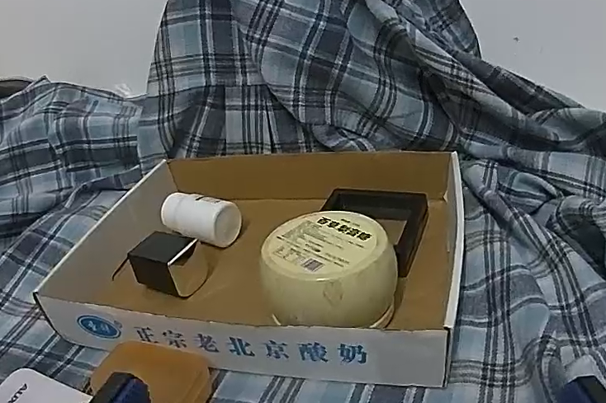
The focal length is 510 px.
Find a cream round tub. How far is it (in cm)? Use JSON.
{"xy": [329, 278], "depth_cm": 23.7}
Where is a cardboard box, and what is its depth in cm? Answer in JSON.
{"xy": [439, 344], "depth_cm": 21.6}
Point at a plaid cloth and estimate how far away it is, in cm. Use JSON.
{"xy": [518, 147], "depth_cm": 35.1}
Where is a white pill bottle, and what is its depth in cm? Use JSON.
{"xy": [201, 218], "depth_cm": 34.4}
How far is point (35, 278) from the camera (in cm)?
33.9
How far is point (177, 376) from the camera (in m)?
0.234
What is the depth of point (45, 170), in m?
0.436
